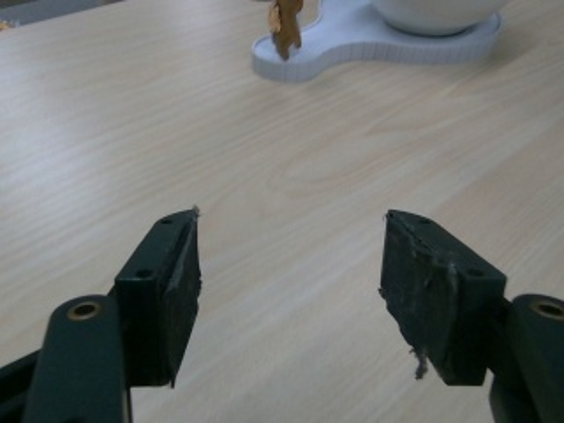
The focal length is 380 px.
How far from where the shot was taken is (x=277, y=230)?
199mm

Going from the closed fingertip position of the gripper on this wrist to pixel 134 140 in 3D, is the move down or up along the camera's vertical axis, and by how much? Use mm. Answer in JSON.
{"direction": "up", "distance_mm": 54}

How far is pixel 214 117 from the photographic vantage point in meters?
0.265

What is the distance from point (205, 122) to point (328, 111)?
0.088 metres

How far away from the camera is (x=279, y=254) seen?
189mm

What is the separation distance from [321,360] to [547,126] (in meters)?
0.240

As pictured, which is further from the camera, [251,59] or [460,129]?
[251,59]

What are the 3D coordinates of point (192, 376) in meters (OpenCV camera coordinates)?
(-0.035, 0.064, 0.147)

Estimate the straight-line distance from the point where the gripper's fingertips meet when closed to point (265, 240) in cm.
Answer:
8.1

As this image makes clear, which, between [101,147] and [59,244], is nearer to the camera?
[59,244]

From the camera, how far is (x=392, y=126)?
0.268 m

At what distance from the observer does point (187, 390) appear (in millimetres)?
143

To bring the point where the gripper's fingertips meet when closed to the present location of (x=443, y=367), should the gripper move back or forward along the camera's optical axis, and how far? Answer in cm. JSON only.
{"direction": "back", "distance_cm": 3.7}

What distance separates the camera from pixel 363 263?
7.40 inches

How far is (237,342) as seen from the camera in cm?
15.7

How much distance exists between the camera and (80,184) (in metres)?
0.214

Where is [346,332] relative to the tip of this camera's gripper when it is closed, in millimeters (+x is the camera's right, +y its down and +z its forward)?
(24, 44, 50)

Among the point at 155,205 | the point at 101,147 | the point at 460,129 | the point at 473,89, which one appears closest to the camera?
the point at 155,205

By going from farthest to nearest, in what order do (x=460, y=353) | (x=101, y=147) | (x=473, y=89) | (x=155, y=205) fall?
(x=473, y=89) → (x=101, y=147) → (x=155, y=205) → (x=460, y=353)

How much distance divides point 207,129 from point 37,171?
0.107 meters

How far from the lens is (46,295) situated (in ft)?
0.545

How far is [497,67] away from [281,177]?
23.5cm

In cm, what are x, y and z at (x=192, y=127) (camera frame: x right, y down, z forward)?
(-6.0, -5.7, 25.6)

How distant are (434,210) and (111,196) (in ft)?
0.587

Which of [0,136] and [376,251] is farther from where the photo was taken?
[0,136]

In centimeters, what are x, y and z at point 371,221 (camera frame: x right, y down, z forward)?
(4.7, 0.5, 20.7)
